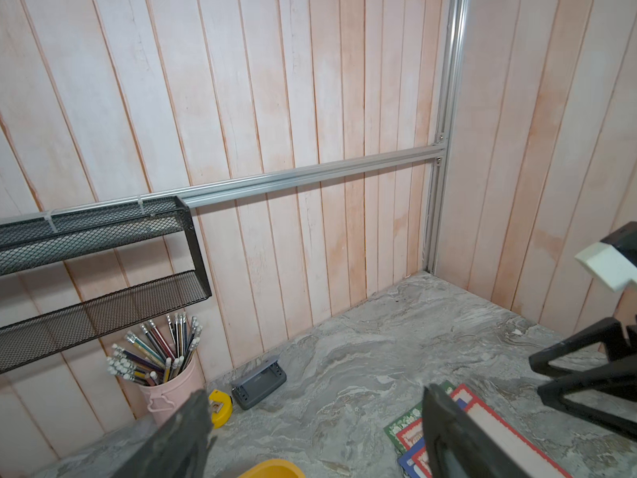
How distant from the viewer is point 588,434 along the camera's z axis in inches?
16.48

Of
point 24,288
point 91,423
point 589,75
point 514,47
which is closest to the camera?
point 24,288

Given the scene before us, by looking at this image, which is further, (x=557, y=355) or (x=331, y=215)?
(x=331, y=215)

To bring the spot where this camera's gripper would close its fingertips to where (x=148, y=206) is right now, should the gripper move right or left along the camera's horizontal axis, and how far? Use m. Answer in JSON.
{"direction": "left", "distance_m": 0.257}

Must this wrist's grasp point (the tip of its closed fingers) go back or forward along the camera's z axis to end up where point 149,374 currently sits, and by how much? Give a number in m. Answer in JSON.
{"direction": "forward", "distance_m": 0.308}

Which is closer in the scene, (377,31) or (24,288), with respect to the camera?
(24,288)

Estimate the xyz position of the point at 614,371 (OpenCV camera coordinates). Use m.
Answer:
(0.216, 0.090, 0.194)

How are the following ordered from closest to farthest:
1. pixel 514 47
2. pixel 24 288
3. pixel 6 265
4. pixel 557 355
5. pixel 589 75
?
pixel 557 355 → pixel 6 265 → pixel 24 288 → pixel 589 75 → pixel 514 47

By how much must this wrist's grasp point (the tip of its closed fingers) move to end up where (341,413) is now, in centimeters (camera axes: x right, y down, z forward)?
(4.3, 24.3, 38.2)

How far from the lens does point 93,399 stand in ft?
1.52

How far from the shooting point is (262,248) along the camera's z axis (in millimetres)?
580

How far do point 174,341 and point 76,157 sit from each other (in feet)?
1.00

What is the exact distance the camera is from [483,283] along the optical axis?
782 millimetres

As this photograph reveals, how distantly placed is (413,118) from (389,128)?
85 millimetres

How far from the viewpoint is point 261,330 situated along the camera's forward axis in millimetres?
622

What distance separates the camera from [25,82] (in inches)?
12.55

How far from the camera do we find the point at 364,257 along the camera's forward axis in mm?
750

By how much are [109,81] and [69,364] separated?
419 millimetres

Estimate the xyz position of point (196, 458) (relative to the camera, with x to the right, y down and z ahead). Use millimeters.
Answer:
(-37, 63, 81)

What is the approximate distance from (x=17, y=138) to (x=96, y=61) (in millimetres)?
131

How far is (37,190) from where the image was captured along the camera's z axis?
13.72 inches

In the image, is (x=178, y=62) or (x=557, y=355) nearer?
(x=557, y=355)

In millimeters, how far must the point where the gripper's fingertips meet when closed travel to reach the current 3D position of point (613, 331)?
293

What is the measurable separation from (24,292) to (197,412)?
47.0cm

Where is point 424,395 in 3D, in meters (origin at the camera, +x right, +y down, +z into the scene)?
(0.037, 0.051, 0.092)

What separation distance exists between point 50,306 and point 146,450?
477 mm

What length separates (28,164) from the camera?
1.106 feet
